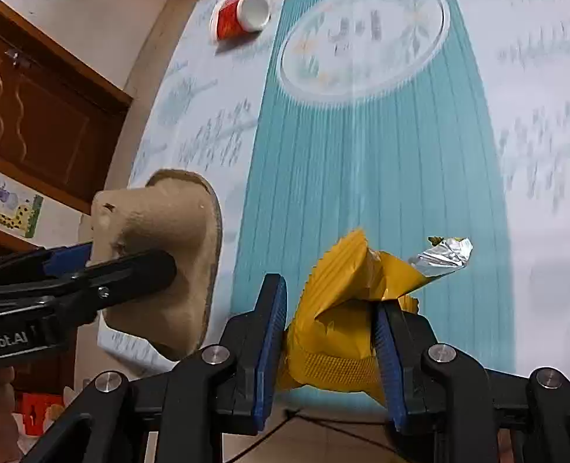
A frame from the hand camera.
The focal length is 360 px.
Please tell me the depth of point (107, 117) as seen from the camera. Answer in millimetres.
Seen from the camera, point (107, 117) lies at a depth of 2257 mm.

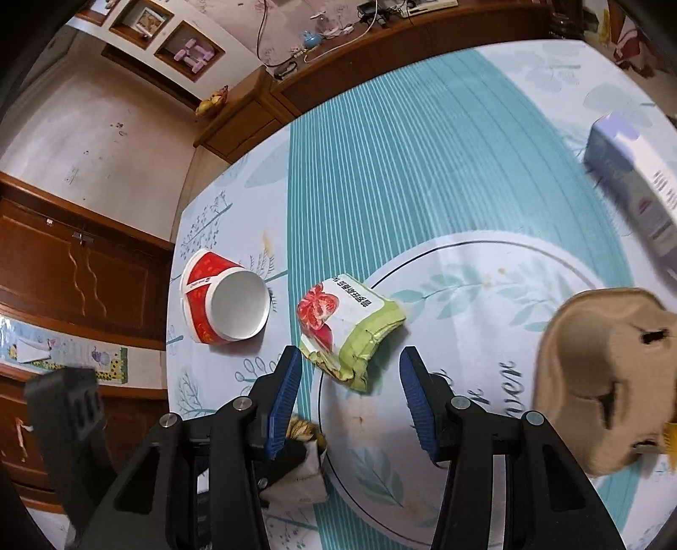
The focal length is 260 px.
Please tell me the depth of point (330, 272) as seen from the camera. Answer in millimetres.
Seen from the camera, point (330, 272) lies at a depth of 175 mm.

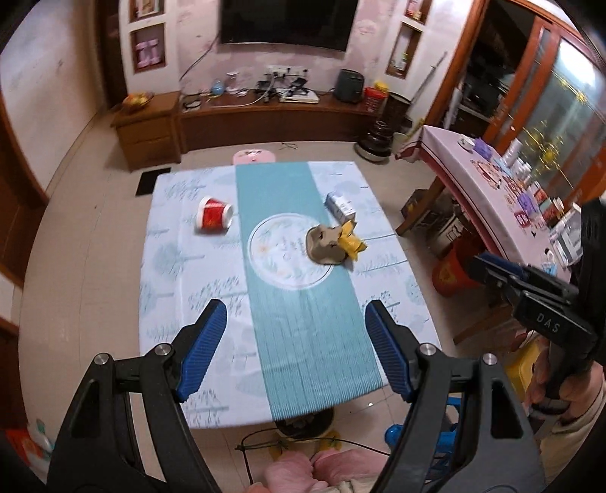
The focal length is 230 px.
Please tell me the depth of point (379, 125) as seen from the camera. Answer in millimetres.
Seen from the camera, point (379, 125) lies at a depth of 1756 mm.

